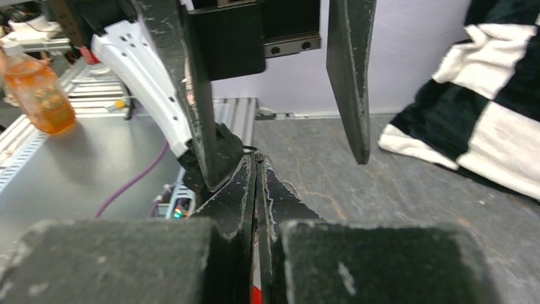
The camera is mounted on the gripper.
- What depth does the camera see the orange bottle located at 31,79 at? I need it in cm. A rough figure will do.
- roughly 64 centimeters
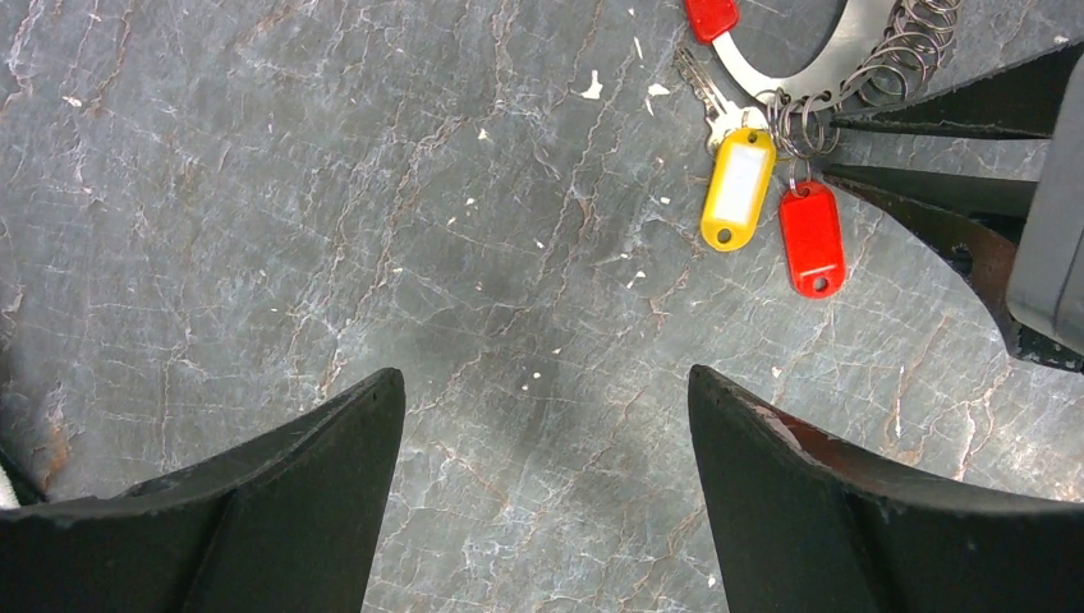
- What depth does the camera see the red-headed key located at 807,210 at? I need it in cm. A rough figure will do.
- roughly 22 centimeters
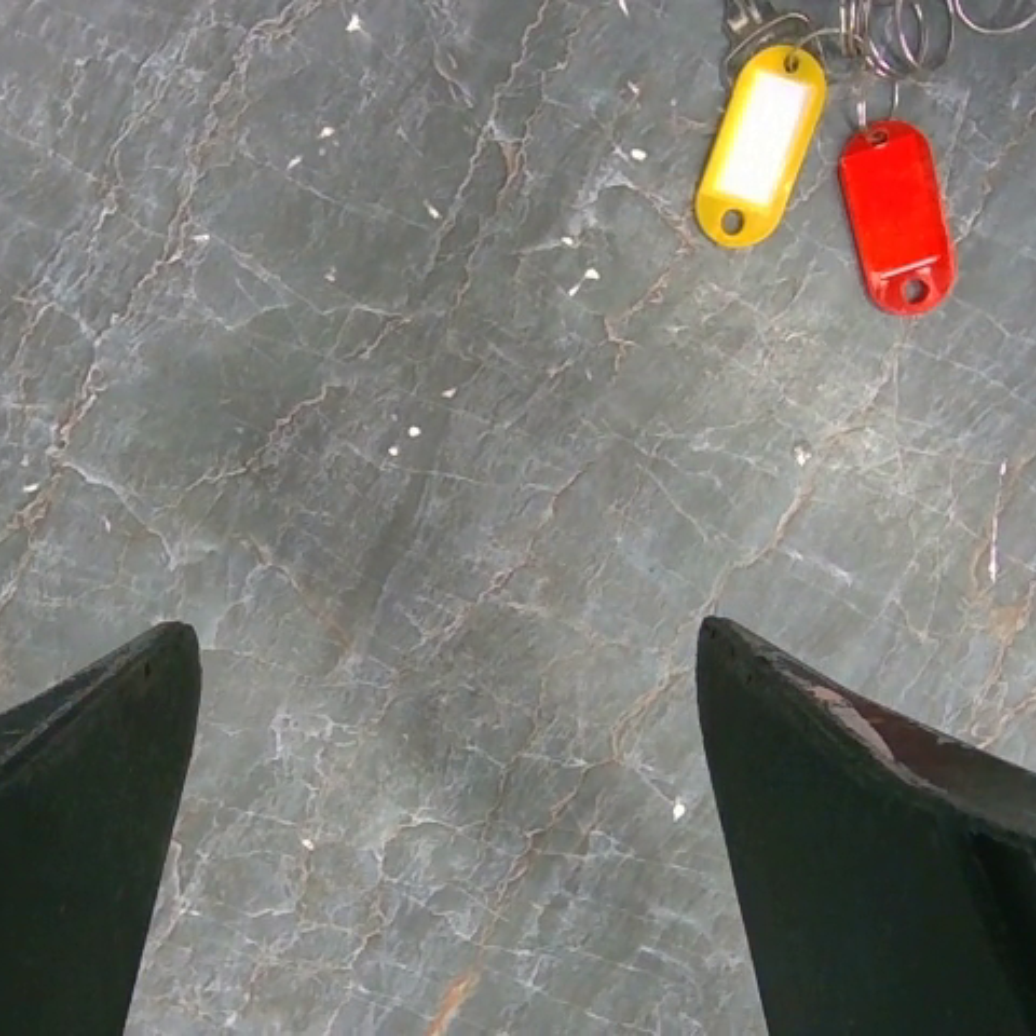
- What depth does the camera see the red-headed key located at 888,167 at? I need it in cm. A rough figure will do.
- roughly 23 centimeters
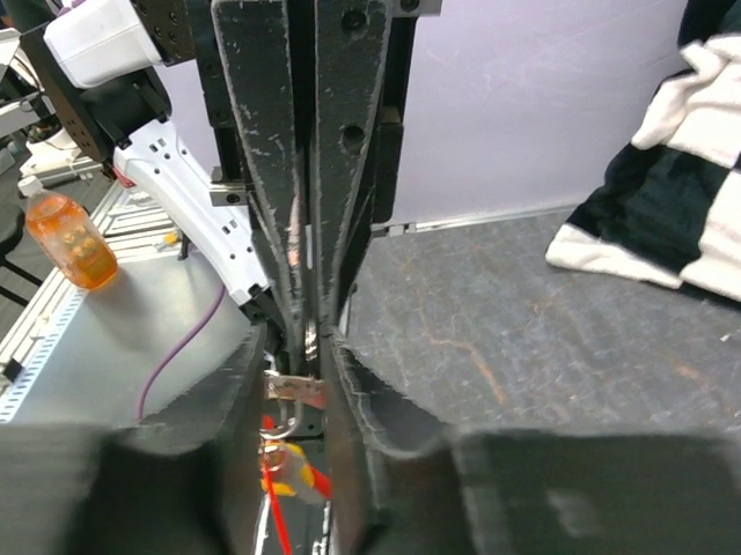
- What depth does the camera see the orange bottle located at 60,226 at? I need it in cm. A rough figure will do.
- roughly 77 centimeters
